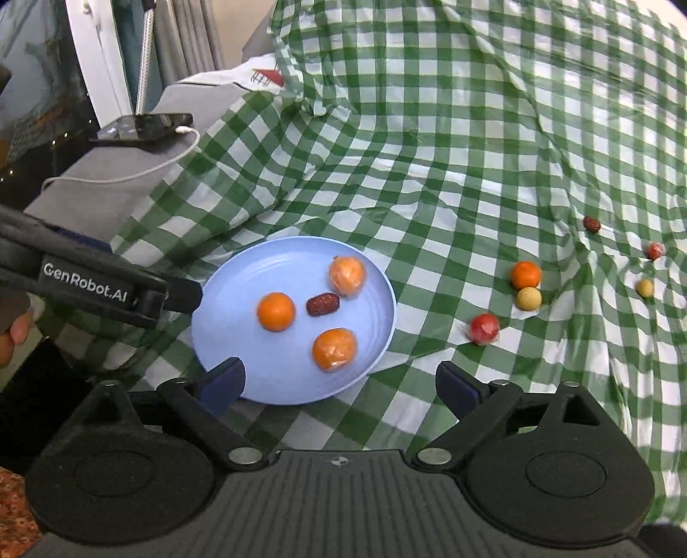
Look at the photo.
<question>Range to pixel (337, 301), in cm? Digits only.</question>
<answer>31.2</answer>
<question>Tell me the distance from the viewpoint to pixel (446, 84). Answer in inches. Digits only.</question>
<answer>18.4</answer>
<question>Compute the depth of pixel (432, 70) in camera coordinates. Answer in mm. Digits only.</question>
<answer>467</answer>
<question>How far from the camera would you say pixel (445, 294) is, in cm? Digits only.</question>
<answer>33.0</answer>
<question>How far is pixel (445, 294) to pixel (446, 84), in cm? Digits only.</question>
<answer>40.4</answer>
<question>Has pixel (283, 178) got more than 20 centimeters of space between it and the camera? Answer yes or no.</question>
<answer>Yes</answer>
